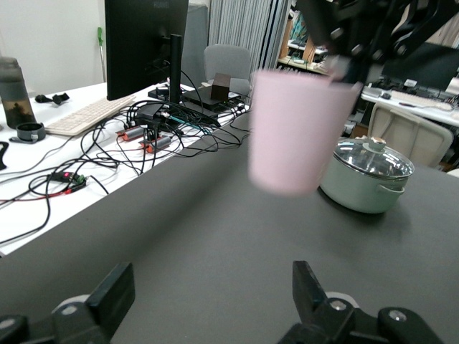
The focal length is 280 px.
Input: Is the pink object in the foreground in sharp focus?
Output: No, the pink object appears blurred.
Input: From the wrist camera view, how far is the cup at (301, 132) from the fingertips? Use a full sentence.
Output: Measured from the fingertips, the cup at (301, 132) is 7.8 inches away.
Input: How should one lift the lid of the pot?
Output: Grasp the knob on top.
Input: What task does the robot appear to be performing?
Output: A robot arm appears to be holding or moving a pink cup above a grey tabletop.
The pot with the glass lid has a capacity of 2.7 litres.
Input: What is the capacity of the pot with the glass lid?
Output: The pot has a capacity of 2.7 litres.
